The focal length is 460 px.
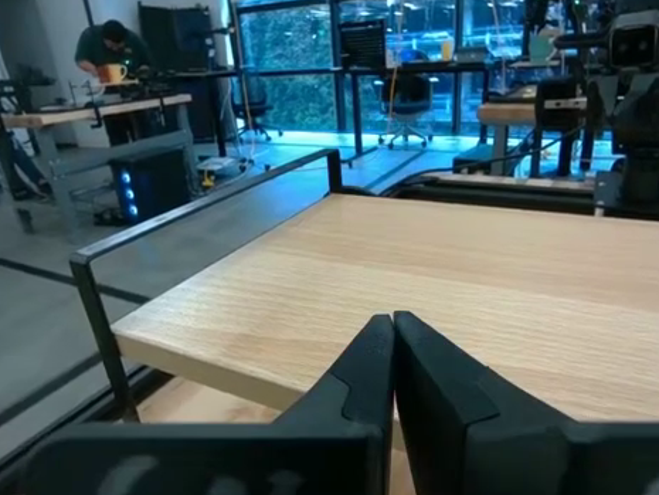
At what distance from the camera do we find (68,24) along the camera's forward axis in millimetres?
3817

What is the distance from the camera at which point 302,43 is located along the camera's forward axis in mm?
4613

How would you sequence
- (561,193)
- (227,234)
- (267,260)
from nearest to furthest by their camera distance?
1. (267,260)
2. (561,193)
3. (227,234)

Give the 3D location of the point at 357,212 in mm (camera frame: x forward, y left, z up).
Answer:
(304, -19, 23)

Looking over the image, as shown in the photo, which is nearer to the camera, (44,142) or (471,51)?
(44,142)

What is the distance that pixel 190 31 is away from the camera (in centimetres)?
379.6

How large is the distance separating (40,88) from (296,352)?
4.059 metres

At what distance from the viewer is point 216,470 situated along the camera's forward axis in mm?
36

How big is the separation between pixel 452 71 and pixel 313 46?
1617mm

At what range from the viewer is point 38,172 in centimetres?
335.0

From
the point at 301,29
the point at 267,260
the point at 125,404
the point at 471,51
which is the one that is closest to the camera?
the point at 125,404

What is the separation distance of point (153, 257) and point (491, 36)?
3248 millimetres

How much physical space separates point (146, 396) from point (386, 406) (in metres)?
0.355

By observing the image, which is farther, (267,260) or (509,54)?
(509,54)

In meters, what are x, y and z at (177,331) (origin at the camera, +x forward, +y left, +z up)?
(0.185, 0.061, -0.034)

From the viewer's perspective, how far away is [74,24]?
383.2 centimetres

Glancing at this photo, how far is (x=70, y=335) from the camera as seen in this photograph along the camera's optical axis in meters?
2.122

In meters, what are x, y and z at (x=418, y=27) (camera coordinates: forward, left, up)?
(4.054, -0.796, 1.954)

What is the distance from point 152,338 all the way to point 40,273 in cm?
310.5

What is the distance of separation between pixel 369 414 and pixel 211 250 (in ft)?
9.603

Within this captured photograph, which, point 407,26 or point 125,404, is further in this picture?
point 407,26

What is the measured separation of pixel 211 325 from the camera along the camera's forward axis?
187 millimetres

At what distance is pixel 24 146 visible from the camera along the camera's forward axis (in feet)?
10.978
